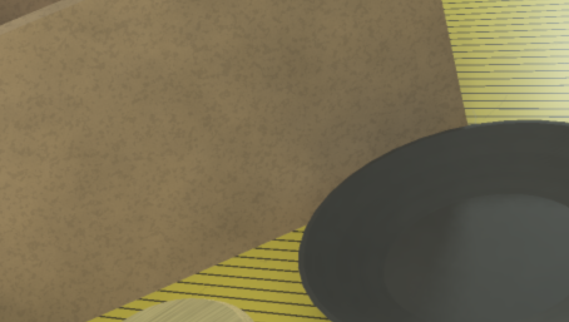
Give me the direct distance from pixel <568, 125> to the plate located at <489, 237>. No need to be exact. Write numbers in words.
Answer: three inches
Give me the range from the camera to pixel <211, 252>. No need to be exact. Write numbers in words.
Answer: twenty-six inches
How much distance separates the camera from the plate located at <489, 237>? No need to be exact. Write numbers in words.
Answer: twenty-four inches
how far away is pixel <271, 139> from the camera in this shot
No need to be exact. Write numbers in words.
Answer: twenty-five inches
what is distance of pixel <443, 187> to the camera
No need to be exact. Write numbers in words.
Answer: twenty-five inches
